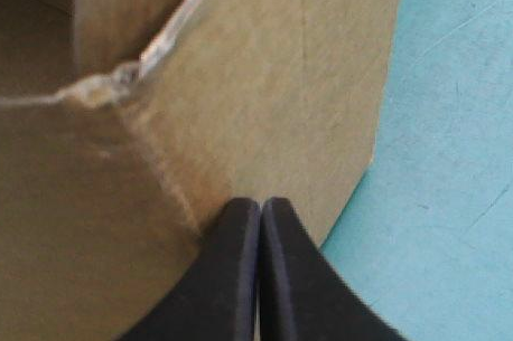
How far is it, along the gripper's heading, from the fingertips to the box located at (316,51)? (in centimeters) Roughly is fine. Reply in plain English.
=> Approx. 3 cm.
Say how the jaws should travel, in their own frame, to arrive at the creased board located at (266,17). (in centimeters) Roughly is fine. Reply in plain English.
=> 0 cm right, 5 cm up and 0 cm forward, relative to the hand.
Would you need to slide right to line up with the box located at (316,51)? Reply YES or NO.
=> YES
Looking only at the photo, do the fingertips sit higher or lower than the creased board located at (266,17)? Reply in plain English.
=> The fingertips are lower in the photo.
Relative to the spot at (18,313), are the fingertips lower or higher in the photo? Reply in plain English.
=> In the photo, the fingertips appear higher than the spot at (18,313).
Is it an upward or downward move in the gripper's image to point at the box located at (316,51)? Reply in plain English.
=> Up, in the image.
